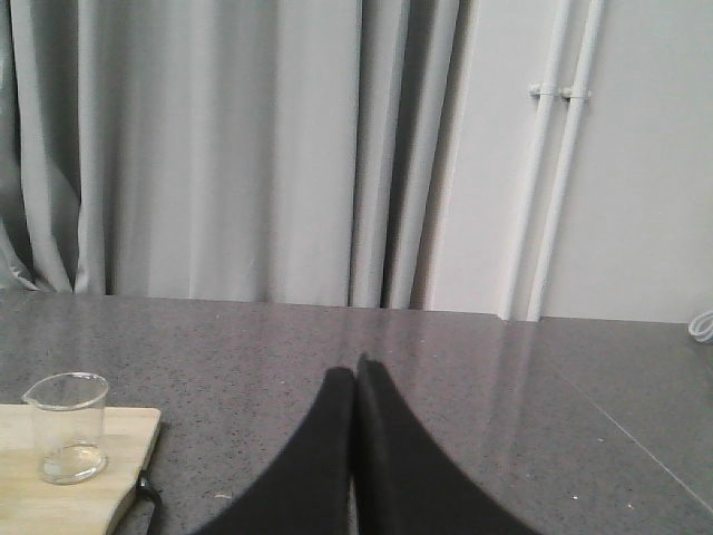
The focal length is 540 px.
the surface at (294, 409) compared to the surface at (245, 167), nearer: The surface at (294, 409)
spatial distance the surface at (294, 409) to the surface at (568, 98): 58.1 cm
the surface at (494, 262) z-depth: 85.1 cm
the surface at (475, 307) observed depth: 86.9 cm
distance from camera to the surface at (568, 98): 78.8 cm
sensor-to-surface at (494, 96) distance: 77.9 cm
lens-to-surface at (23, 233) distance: 73.9 cm
